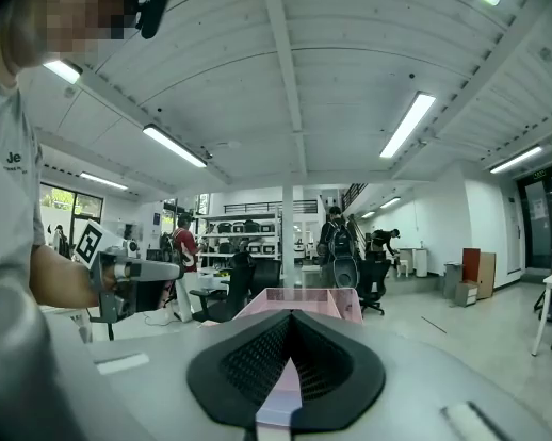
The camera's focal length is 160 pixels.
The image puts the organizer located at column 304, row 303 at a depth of 0.51 m.
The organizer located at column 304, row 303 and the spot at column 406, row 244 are 5.52 m apart.
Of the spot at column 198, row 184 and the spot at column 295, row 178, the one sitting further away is the spot at column 198, row 184.
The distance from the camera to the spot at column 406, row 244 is 4.17 m.
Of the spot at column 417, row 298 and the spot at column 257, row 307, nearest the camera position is the spot at column 257, row 307.
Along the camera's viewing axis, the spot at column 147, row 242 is 5.33 m out.
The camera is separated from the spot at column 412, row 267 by 3.48 m.
